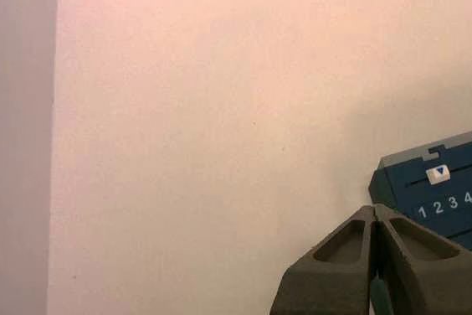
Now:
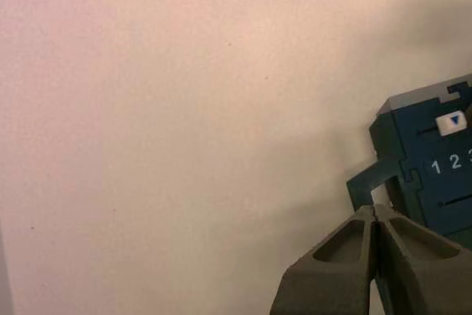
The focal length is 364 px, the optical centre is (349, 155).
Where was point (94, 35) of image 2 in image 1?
[147, 117]
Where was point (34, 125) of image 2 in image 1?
[90, 188]
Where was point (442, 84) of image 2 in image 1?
[424, 146]
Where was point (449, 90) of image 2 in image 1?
[430, 151]
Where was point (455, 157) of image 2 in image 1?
[438, 204]
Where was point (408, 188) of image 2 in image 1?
hidden
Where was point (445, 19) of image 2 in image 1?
[428, 102]
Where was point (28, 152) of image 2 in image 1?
[81, 211]
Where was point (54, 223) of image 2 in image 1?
[94, 273]
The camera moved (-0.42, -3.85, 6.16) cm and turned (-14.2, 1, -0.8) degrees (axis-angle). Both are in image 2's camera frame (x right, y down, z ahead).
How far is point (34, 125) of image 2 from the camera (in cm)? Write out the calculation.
In image 1: (90, 188)
Lens distortion: small
Without the rotation = (90, 188) rotated by (14.2, -1, 0.8) degrees = (78, 93)
Shift in x = 78 − 34 = 44 px
Pixels from centre = 78 − 349 = -271 px
Depth = (focal length × move right − pixels from centre × move ahead) / shift = (364 × (-0.42) − (-271) × 6.16) / 44 = (-152.88 − (-1669.36)) / 44 = 1516.48 / 44 = 34.5 cm
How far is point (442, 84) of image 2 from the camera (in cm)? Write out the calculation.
In image 1: (424, 146)
Lens distortion: small
Without the rotation = (424, 146) rotated by (14.2, -1, 0.8) degrees = (421, 55)
Shift in y = 55 − 84 = -29 px
Pixels from centre = 55 − 155 = -100 px
Depth = (focal length × move down − pixels from centre × move ahead) / shift = (364 × (-3.85) − (-100) × 6.16) / (-29) = (-1401.4 − (-616)) / (-29) = -785.4 / (-29) = 27.1 cm
